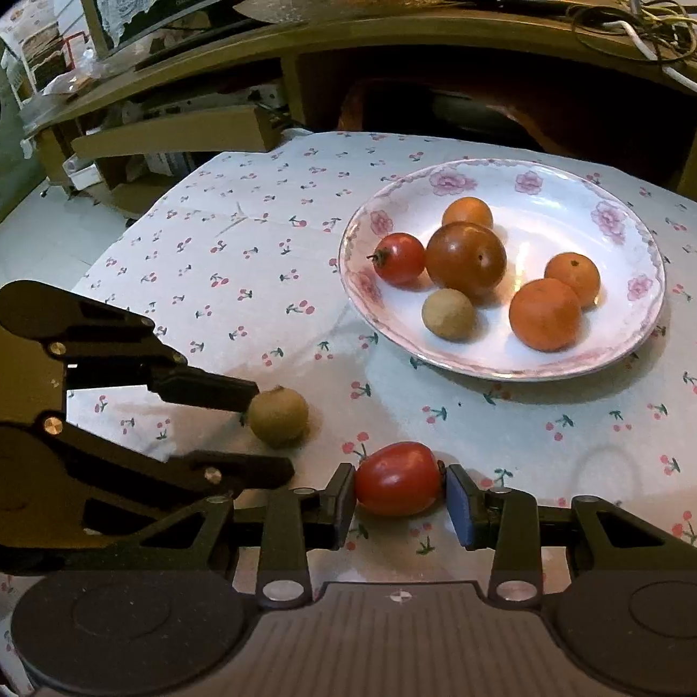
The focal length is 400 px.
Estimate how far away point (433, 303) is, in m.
0.19
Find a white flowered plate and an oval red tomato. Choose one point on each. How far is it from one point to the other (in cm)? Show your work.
White flowered plate: pixel (539, 214), depth ≈ 24.3 cm
Oval red tomato: pixel (397, 476), depth ≈ 13.1 cm
Offset across the image ≈ 17.2 cm
Depth offset = 24.3 - 13.1 = 11.2 cm
Straight-line distance = √(offset across the image² + depth offset²) = √(17.2² + 11.2²) = 20.5 cm
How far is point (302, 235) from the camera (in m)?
0.27
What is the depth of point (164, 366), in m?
0.15
